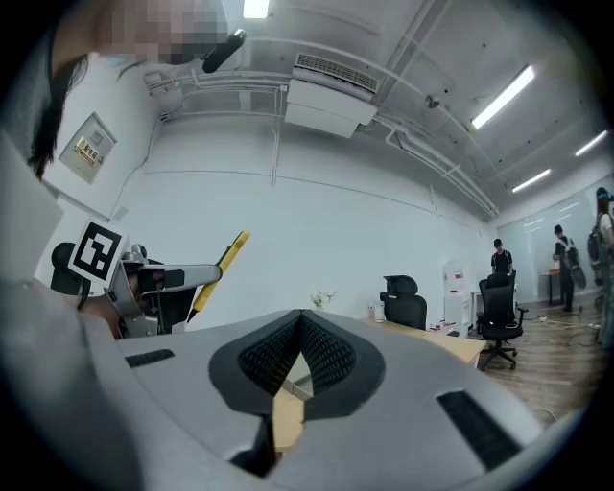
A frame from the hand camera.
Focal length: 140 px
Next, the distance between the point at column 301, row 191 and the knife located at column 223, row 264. 1.35 metres.
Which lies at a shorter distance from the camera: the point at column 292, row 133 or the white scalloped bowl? White scalloped bowl not found.
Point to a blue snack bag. Can't see any blue snack bag.
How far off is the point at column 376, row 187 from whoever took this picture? 1.70 metres.
